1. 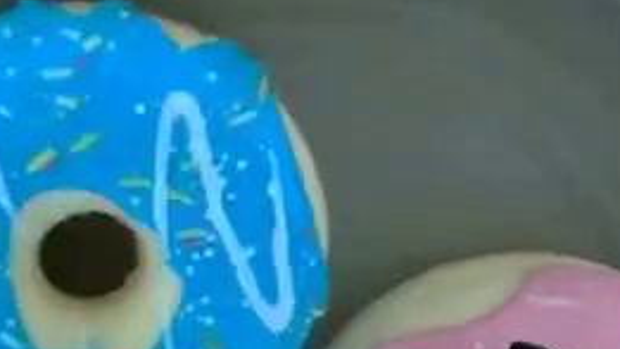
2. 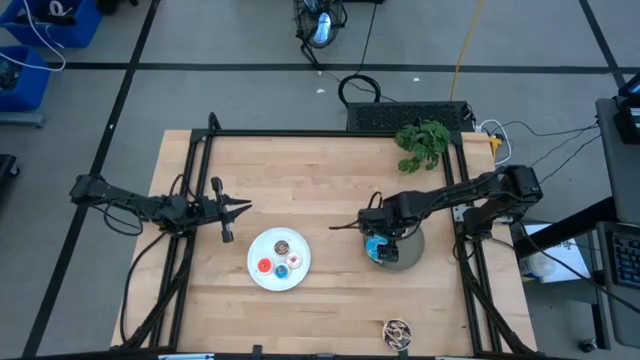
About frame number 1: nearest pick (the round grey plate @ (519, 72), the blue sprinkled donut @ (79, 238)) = the blue sprinkled donut
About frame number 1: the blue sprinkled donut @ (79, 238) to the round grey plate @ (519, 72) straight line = 8 cm
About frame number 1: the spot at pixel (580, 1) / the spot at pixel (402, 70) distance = 3 cm
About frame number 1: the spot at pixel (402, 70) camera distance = 14 cm
